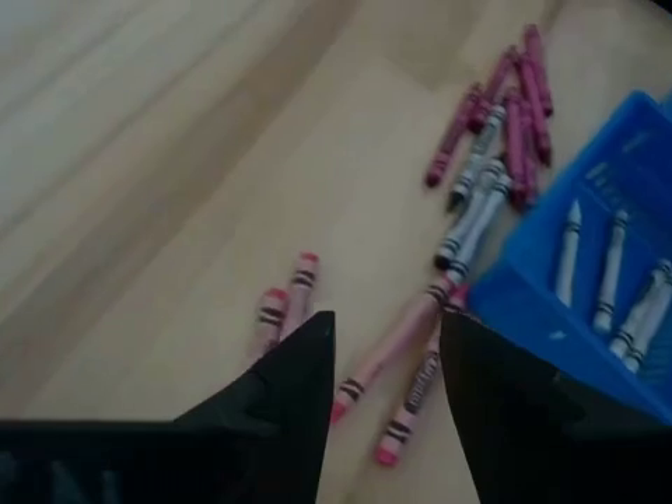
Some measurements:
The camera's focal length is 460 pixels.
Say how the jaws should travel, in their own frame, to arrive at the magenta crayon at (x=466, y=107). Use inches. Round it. right: 2, up: 2, forward: 7
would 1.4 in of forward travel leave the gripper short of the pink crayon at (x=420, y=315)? yes
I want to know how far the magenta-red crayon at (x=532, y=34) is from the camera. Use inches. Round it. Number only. 13
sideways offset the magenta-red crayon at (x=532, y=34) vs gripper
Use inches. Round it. right: 5
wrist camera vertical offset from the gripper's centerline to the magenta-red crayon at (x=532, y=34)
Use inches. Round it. up: 4
